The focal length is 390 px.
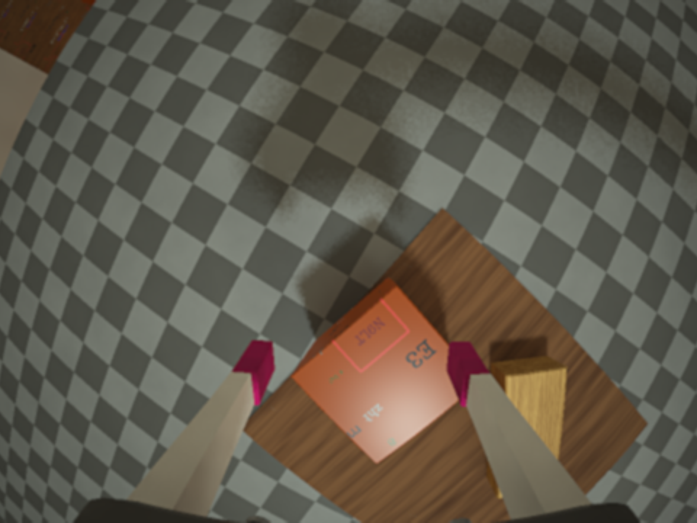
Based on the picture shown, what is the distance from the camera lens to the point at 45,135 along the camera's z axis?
337 mm

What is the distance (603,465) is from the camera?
30.1cm

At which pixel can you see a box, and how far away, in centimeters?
(379, 372), 21.4 centimeters

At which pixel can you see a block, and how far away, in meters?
[533, 398], 0.266 meters

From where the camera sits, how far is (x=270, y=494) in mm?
324

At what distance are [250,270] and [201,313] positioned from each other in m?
0.061

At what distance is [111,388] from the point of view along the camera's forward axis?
0.333 metres

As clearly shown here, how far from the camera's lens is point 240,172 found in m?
0.322

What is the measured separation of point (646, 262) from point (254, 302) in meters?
0.374

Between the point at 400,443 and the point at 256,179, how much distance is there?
0.237 metres

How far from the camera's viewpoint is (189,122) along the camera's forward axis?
0.325 meters

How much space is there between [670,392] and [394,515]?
0.320 m

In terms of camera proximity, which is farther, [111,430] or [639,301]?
[111,430]

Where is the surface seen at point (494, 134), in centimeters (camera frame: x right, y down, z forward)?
(12.7, -11.1, 30.9)

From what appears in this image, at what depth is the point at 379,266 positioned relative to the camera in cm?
31.6

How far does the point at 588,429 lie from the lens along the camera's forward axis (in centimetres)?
30.2

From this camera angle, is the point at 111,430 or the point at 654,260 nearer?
the point at 654,260

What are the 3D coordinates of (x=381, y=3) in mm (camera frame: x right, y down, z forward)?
(31, -248, 314)
